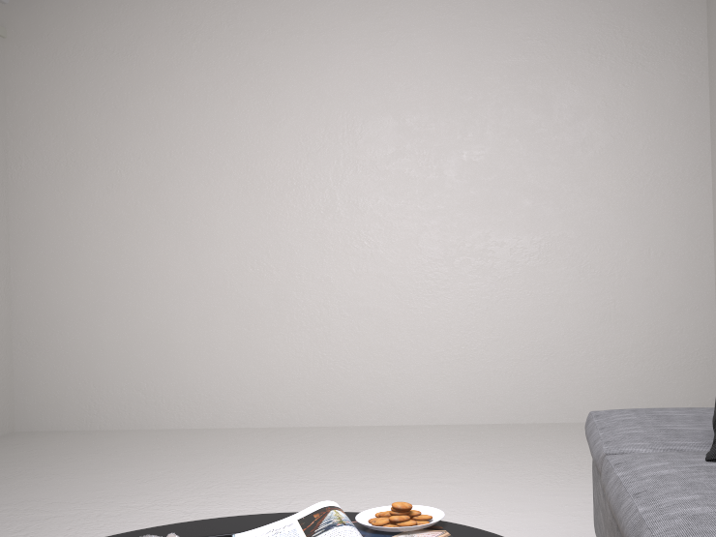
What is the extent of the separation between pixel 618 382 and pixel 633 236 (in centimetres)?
101

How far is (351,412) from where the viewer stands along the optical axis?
20.0ft

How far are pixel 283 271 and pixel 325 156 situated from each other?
87cm

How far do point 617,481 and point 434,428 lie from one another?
388 centimetres

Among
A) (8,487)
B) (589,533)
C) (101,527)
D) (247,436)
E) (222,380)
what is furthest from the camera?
(222,380)

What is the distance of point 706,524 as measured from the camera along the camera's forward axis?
4.87 ft

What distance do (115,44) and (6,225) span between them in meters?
1.56

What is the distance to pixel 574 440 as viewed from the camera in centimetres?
507

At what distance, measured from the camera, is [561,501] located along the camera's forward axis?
11.7 feet

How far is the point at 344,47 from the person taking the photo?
20.3 feet

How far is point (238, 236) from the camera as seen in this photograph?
6278mm

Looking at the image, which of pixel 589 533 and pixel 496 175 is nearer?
pixel 589 533

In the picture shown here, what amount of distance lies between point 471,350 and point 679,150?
198cm

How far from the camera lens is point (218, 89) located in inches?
250

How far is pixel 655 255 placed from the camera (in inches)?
226

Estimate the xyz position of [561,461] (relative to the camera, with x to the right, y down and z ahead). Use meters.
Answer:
(1.08, 1.02, 4.46)

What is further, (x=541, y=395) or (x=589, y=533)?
(x=541, y=395)

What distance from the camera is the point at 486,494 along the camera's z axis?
12.3 ft

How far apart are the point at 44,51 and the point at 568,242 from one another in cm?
408

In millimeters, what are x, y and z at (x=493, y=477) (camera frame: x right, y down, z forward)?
(664, 1022, 4121)

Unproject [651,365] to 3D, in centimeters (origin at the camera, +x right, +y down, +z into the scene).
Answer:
(201, 66, 573)

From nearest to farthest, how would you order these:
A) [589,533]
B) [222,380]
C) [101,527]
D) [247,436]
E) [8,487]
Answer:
[589,533], [101,527], [8,487], [247,436], [222,380]

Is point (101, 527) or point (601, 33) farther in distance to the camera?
point (601, 33)
